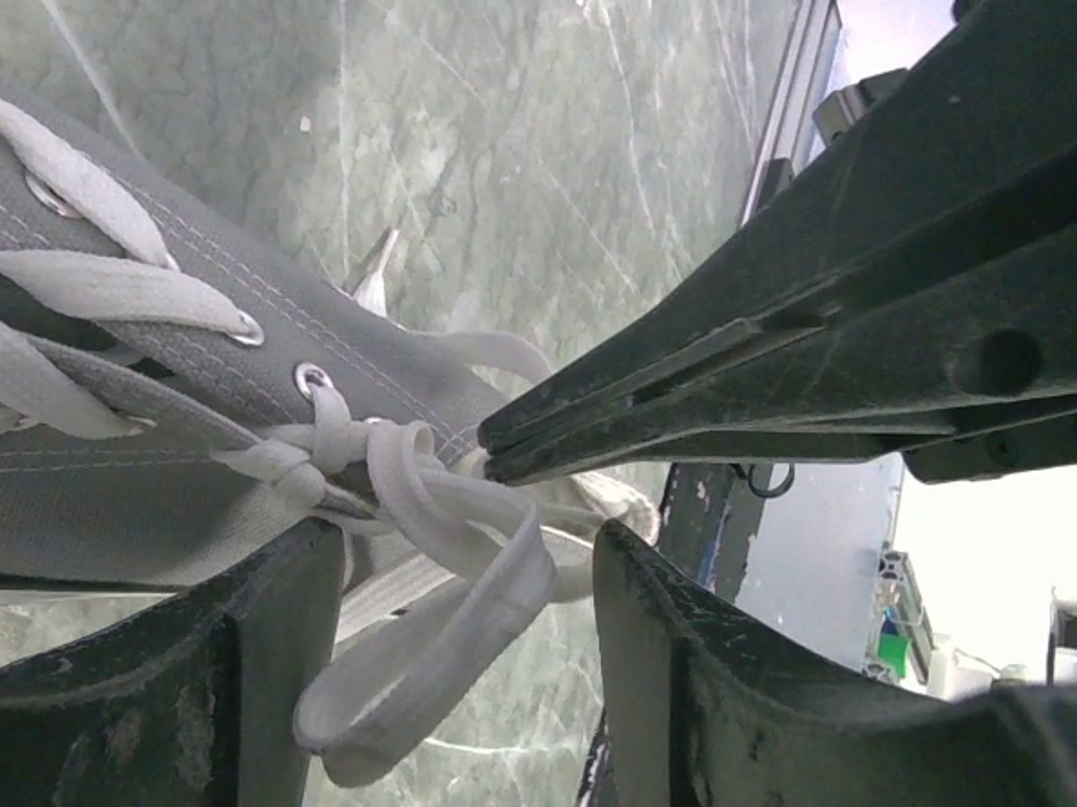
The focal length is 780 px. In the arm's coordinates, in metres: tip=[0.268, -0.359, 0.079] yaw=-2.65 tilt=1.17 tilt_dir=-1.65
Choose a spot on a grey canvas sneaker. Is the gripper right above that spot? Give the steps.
Grey canvas sneaker: at (66, 393)
Spot straight below the gripper: (239, 505)
Gap right in the picture ≈ -0.065 m
Gap up in the picture ≈ 0.023 m
Picture right, in the arm's axes = (cos(yaw), sin(yaw)) = (cos(-2.65), sin(-2.65)) = (-0.882, -0.472)
Picture up, in the arm's axes = (-sin(yaw), cos(yaw)) = (0.472, -0.882)
Move = gap right × picture right + gap up × picture up = -0.065 × (-0.882, -0.472) + 0.023 × (0.472, -0.882) = (0.068, 0.010) m
Target = tip + move = (0.268, -0.359) + (0.068, 0.010) = (0.336, -0.349) m
Length of the move = √(0.068² + 0.010²) = 0.069 m
Lined up (within 0.02 m)? 0.069 ≥ 0.02, so no
